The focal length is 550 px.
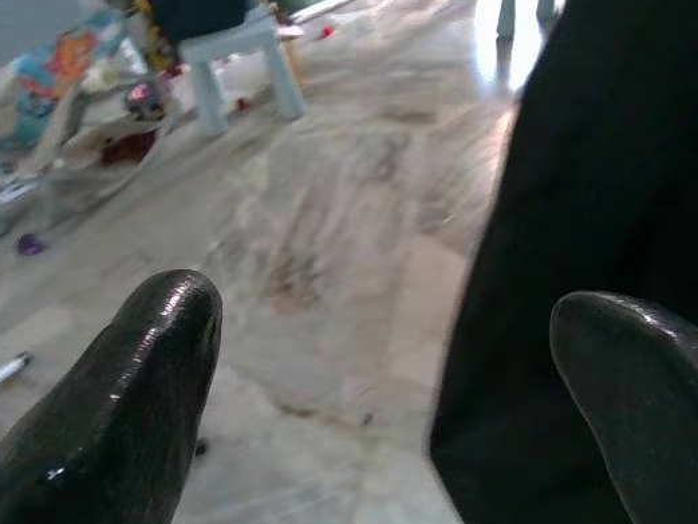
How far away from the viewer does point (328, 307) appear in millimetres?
1134

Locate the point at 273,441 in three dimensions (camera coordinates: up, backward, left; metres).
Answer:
(-0.306, -0.926, 0.127)

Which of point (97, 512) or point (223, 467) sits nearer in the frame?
point (97, 512)

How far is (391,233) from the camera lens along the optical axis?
127.5cm

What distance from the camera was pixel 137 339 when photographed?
7.5cm

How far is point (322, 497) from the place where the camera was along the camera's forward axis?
847 millimetres

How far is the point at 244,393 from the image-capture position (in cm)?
100.7

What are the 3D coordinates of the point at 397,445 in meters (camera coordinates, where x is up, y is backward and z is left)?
(-0.302, -0.888, -0.080)

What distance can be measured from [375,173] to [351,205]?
0.480 feet

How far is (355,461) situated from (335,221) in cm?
62.7

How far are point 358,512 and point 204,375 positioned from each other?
820 mm

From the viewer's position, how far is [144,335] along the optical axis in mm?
75

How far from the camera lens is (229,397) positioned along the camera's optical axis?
3.305 ft

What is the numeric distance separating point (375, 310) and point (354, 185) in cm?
44.7

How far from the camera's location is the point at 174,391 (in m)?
0.076

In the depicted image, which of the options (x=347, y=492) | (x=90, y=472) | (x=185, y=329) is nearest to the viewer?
(x=90, y=472)

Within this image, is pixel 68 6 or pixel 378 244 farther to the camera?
pixel 378 244

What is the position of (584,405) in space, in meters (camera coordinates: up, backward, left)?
(-0.025, -0.093, -0.041)

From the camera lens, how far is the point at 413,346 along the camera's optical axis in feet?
3.372

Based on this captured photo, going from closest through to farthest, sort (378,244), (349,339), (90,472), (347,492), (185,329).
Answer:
(90,472)
(185,329)
(347,492)
(349,339)
(378,244)

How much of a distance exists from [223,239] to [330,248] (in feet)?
0.925

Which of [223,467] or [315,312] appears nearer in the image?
[223,467]

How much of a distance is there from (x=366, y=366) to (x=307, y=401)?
0.412 feet
